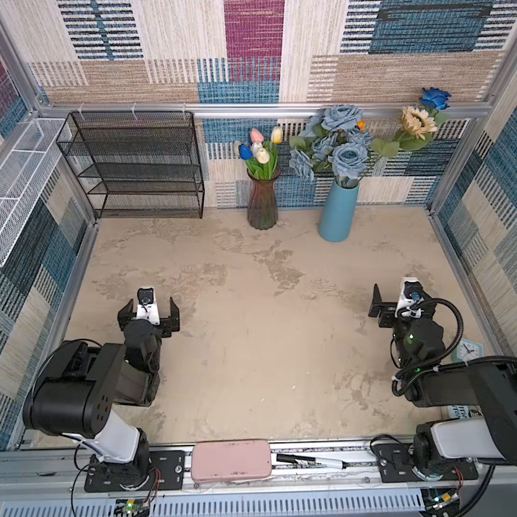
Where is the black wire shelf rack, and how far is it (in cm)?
(148, 163), 113.1 cm
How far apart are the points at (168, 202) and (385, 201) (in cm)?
77.5
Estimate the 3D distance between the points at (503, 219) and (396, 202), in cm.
37.7
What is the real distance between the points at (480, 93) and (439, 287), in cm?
54.5
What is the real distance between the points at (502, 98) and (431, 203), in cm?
40.1
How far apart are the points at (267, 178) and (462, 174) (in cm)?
63.6
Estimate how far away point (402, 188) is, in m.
1.241
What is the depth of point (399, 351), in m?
0.759
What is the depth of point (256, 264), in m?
1.096
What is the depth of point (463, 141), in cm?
107.5
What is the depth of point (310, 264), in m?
1.098
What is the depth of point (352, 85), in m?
0.950
